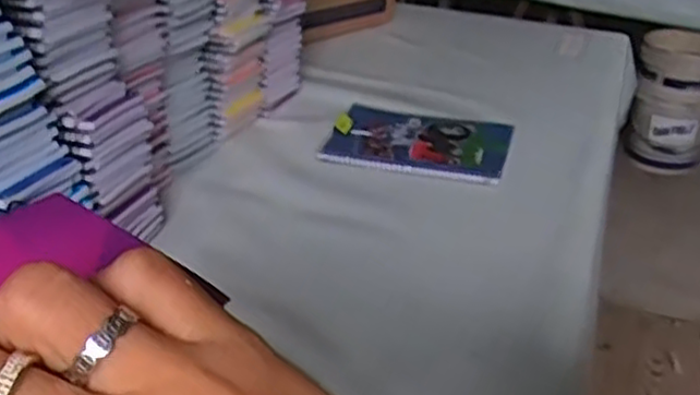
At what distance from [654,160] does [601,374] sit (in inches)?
55.01

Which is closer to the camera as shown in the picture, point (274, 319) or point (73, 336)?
point (73, 336)

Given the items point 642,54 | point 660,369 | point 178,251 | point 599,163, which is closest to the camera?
point 178,251

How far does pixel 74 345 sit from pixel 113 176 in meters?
0.543

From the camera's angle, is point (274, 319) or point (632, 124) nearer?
point (274, 319)

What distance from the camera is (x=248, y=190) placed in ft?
2.671

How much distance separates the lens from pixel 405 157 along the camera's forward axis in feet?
2.919

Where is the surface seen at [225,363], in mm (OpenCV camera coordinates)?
(-27, 36, 163)

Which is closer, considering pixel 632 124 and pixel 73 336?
pixel 73 336

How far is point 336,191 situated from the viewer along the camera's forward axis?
0.824 meters

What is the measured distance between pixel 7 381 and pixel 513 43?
4.059 feet

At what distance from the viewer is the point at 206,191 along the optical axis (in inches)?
32.29

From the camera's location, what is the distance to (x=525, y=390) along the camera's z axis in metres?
0.558

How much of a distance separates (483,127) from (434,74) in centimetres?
23.9

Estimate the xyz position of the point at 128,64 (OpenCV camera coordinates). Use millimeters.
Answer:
(-213, -127, 716)

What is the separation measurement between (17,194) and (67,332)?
0.473 meters

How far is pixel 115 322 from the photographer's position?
0.151 meters

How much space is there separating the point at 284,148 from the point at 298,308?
320mm

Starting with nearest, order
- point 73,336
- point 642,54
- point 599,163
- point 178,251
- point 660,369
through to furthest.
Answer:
point 73,336 < point 178,251 < point 599,163 < point 660,369 < point 642,54

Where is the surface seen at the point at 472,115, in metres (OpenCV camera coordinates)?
(0.166, -0.112, 1.012)

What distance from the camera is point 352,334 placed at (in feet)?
2.013

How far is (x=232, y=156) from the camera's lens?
924 mm

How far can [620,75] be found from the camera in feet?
4.206
